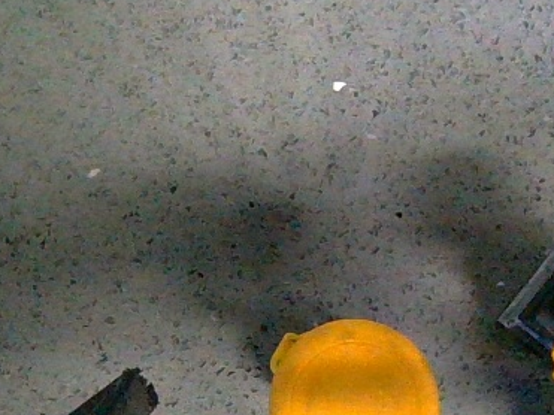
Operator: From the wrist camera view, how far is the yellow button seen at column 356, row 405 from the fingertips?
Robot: 3.1 cm
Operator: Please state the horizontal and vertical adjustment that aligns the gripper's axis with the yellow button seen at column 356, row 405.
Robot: left 0.3 cm, down 2.3 cm
